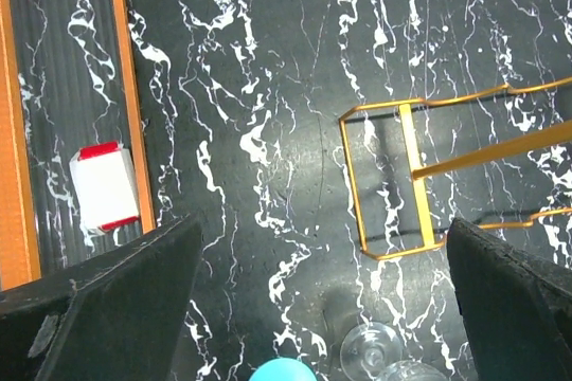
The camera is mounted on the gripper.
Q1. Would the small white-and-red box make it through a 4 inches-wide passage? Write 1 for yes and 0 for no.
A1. 1

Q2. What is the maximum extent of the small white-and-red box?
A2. Roughly 3.1 inches at its longest.

